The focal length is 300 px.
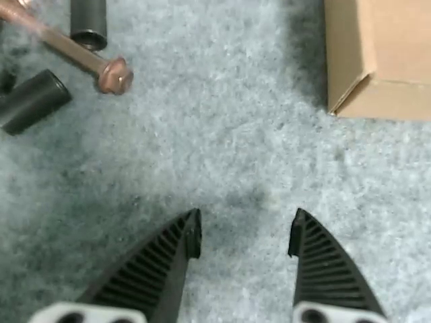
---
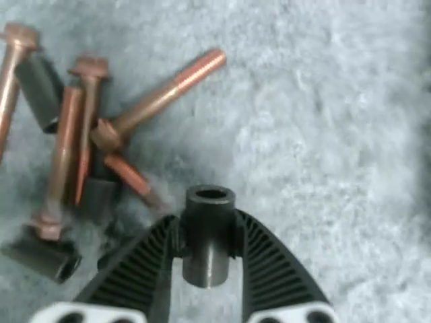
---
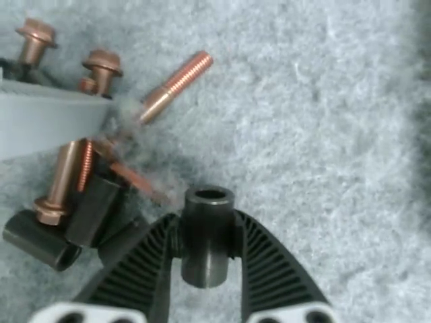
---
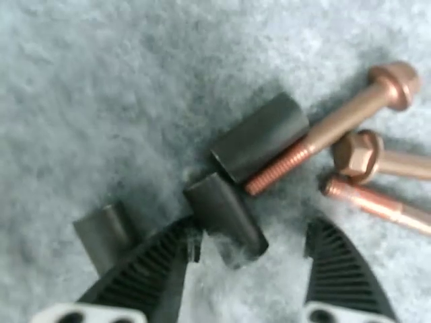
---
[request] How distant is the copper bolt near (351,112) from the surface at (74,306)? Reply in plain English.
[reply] It's about 11.2 cm.
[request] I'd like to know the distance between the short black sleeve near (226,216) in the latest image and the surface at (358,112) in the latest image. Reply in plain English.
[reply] Just about 6.6 cm.
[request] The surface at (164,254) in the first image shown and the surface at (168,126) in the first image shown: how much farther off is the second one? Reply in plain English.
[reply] My estimate is 5.5 cm.
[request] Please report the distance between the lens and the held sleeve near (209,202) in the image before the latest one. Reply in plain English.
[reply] It's roughly 11.2 cm from the lens.
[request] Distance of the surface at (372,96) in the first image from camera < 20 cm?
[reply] yep
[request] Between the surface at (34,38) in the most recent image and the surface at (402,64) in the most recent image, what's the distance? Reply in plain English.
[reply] It's about 14.1 cm.
